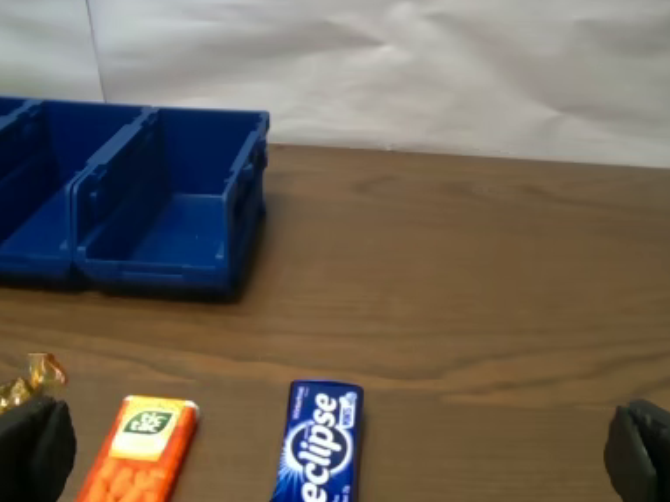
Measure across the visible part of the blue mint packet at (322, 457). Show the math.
Real size ≈ 3.5 cm
Endpoints: (280, 455), (357, 459)
Apparent size = √((357 − 280)² + (459 − 455)²) = 77 px
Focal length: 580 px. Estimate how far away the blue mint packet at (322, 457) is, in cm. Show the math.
Depth = focal length × real size / apparent size = 580 × 3.5 / 77 = 26.4 cm
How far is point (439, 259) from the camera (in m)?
0.447
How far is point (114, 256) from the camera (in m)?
0.396
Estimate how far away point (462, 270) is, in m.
0.436
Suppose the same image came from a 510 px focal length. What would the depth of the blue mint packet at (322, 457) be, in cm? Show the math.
Depth = focal length × real size / apparent size = 510 × 3.5 / 77 = 23.2 cm
